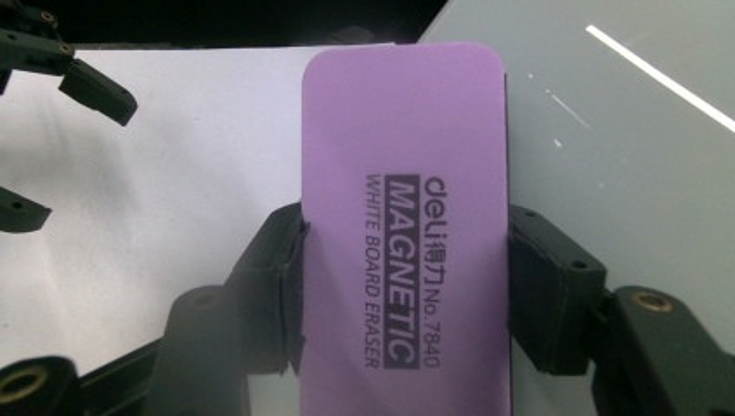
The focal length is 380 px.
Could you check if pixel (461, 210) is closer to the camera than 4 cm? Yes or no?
No.
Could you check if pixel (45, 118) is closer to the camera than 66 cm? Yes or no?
Yes.
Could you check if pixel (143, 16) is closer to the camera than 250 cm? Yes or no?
Yes.
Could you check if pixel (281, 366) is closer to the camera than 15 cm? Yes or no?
Yes.
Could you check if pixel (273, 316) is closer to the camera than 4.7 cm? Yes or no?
No.
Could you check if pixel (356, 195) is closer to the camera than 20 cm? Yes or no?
Yes.
